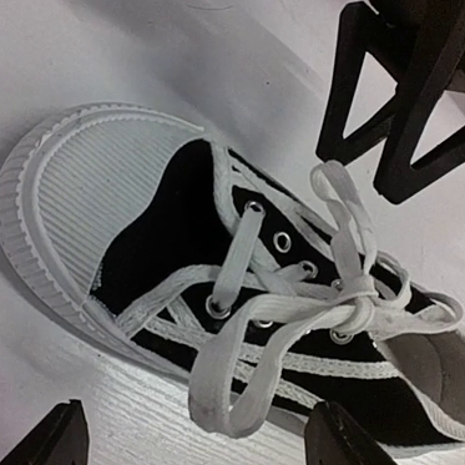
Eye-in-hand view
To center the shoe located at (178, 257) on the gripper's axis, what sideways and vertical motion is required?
Left 0.8 centimeters and up 1.2 centimeters

